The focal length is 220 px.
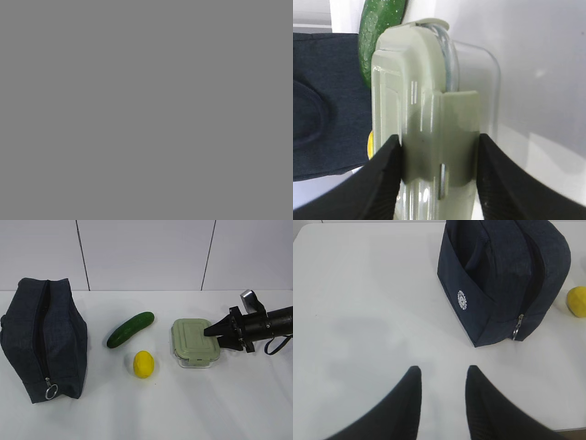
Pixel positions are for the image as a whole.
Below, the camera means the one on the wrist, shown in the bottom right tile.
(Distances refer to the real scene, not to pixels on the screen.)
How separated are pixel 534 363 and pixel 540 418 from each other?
0.087 m

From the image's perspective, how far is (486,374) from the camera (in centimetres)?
34.6

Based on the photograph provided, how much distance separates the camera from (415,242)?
0.546m

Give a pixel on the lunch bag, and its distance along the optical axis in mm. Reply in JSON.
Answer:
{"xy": [494, 279], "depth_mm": 266}

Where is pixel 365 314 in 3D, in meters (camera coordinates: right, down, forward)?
(-0.134, -0.017, 0.399)

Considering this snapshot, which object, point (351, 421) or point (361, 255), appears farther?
point (361, 255)

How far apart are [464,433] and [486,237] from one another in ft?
0.805

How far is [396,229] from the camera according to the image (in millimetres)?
574

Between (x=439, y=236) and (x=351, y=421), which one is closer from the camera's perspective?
(x=351, y=421)

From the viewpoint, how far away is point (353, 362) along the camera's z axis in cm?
34.0

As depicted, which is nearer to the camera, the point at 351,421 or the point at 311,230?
the point at 351,421

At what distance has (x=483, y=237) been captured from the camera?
0.265 meters

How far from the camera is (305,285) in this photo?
0.429 meters

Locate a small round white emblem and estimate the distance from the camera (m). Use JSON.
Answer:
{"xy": [462, 299], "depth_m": 0.364}

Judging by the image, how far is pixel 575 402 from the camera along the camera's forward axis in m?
0.332

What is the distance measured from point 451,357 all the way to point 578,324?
0.254 m

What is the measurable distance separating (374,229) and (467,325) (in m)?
0.371

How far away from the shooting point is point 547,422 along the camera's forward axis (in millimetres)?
311

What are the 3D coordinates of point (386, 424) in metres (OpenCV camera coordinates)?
(-0.016, 0.030, 0.068)
